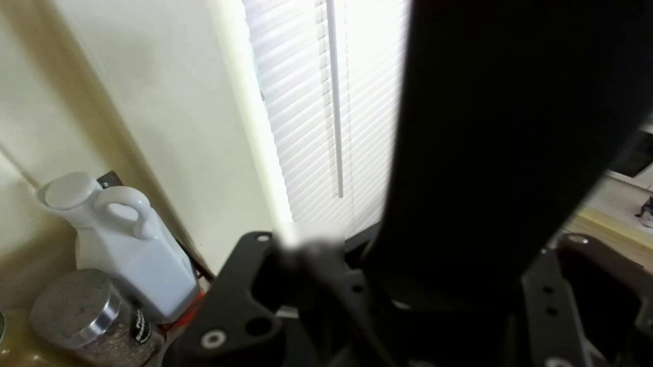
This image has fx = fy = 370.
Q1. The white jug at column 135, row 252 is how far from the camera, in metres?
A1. Approx. 0.244 metres

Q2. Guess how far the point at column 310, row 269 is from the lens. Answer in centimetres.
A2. Approx. 11.3 centimetres

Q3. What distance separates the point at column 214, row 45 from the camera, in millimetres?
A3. Approx. 265 millimetres

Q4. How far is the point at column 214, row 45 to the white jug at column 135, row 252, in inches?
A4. Approx. 5.9 inches

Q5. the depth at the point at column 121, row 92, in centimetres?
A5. Approx. 23.0 centimetres

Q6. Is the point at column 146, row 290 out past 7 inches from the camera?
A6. Yes

